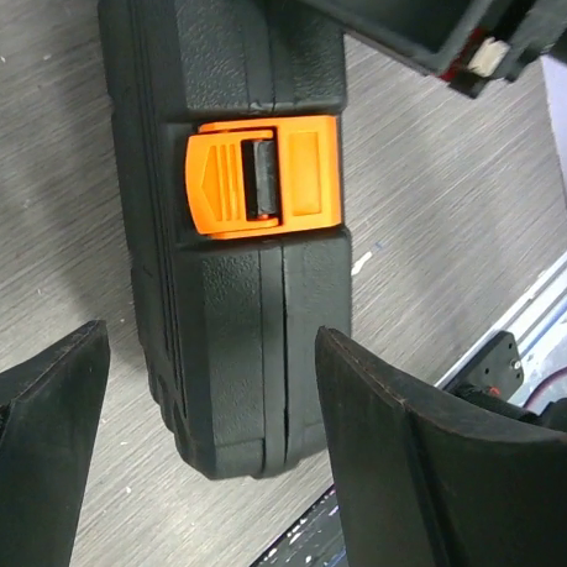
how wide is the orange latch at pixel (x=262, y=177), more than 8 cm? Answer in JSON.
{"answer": false}
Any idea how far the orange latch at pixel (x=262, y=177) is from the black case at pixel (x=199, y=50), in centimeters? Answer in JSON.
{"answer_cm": 4.1}
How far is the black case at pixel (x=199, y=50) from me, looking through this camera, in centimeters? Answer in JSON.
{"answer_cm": 14.0}
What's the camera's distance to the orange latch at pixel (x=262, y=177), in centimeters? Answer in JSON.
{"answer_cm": 15.1}
